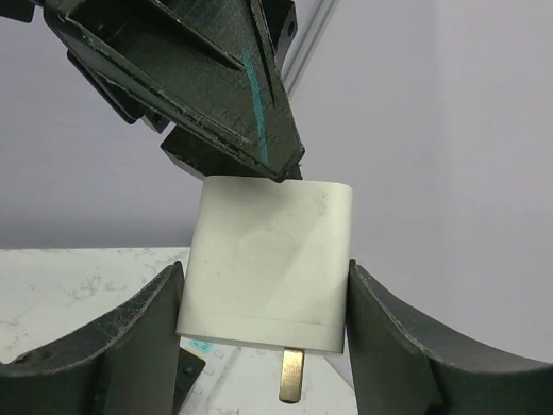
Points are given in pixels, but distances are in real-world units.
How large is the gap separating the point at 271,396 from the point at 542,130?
556mm

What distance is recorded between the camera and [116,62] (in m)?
0.12

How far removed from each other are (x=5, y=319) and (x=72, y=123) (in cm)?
31.7

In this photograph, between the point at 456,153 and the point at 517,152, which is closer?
the point at 517,152

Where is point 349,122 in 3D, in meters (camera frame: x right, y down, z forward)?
(0.138, -0.160, 0.797)

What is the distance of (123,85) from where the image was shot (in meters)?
0.13

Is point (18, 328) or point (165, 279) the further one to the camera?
point (18, 328)

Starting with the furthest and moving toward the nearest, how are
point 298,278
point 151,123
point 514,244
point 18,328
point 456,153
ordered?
point 456,153
point 514,244
point 18,328
point 151,123
point 298,278

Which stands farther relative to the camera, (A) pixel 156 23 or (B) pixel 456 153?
(B) pixel 456 153

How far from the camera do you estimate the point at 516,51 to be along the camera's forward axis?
0.61 m

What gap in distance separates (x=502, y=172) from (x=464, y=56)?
0.20 m

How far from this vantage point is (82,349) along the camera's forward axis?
7.8 cm

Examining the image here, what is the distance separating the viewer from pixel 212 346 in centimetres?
63.5

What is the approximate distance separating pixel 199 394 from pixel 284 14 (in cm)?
53.2

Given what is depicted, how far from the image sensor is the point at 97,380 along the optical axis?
70 mm

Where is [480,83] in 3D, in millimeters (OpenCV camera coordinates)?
(312, -189, 642)

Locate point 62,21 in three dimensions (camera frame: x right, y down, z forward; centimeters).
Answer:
(-6.3, -5.4, 12.1)

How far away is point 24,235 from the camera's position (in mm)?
728

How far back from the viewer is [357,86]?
788 mm

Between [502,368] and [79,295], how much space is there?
0.69 meters

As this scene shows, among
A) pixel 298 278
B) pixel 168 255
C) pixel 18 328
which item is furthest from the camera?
pixel 168 255

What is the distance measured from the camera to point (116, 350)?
0.08m

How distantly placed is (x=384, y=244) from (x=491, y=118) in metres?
0.26
